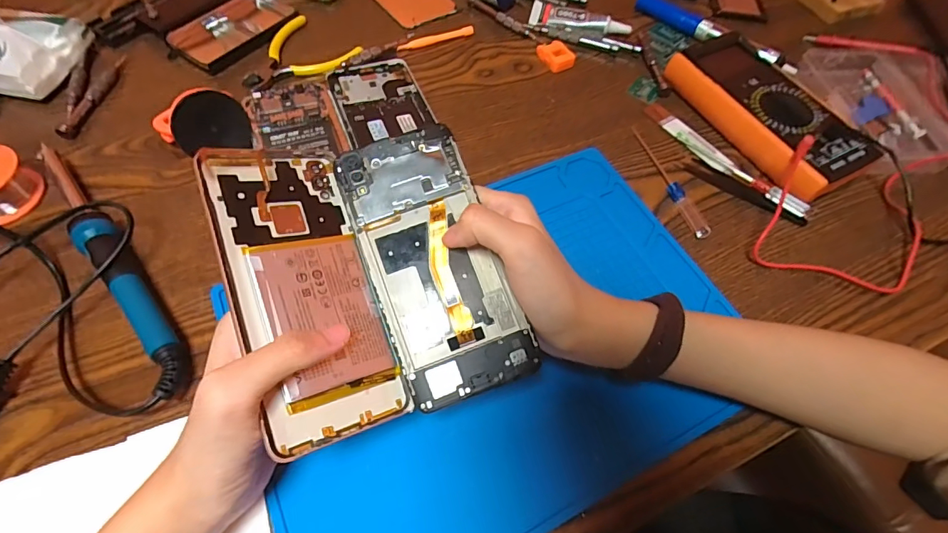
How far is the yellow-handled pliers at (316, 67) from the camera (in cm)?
43.4
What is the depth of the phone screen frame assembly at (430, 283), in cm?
25.0
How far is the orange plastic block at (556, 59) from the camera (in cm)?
45.5
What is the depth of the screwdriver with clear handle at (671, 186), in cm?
38.3
